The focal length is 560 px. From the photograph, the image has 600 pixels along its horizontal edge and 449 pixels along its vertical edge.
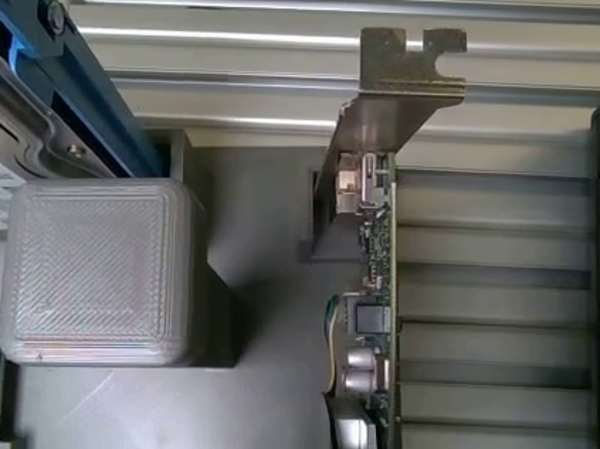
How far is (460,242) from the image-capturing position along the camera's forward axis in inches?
9.13

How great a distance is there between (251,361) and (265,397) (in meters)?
0.015

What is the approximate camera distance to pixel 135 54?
10.16 inches

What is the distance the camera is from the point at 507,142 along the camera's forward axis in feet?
0.795

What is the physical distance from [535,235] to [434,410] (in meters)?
0.083

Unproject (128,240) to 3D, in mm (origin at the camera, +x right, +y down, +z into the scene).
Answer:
(-25, 2, 82)

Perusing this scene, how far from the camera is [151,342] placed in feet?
0.259

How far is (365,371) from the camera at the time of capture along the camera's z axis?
0.459 ft

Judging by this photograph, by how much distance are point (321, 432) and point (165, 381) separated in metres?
0.063

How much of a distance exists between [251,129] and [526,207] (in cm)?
12.1

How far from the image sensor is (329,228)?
0.212 meters

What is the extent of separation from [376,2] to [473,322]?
150 millimetres

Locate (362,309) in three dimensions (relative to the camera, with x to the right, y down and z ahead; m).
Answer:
(0.016, 0.022, 0.142)

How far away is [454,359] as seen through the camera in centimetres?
22.0

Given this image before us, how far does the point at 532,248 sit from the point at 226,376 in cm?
13.5

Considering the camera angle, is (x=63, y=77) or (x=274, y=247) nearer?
(x=63, y=77)

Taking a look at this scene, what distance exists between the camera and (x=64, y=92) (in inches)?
4.79

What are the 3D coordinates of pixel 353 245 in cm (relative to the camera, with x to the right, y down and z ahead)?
(2.1, 0.8, 21.5)

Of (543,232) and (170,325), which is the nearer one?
(170,325)

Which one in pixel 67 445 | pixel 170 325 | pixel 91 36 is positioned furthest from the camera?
pixel 91 36

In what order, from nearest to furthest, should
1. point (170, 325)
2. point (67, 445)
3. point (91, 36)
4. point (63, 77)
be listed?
point (170, 325) < point (63, 77) < point (67, 445) < point (91, 36)

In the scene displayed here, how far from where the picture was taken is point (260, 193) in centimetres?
23.0
